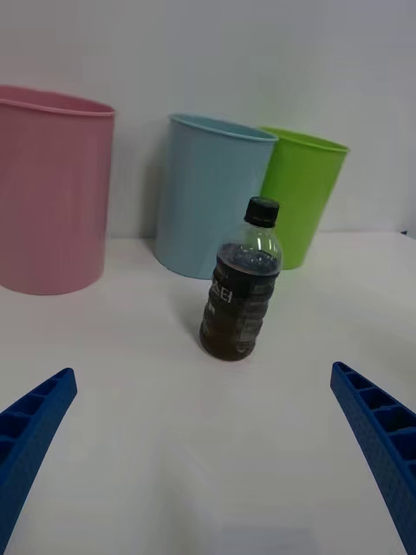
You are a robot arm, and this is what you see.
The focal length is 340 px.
- Would you say the PET bottle at pixel (241, 290) is wider than 4 cm? Answer yes or no.
- Yes.
- How far do you reckon the pink bin at pixel (49, 199) is from the light blue bin at pixel (211, 206) in centimetres?
- Approx. 20.9 cm.
- Between the bright green bin at pixel (303, 206) and the PET bottle at pixel (241, 290), how far is it in centimetres?
- Approx. 28.5 cm.
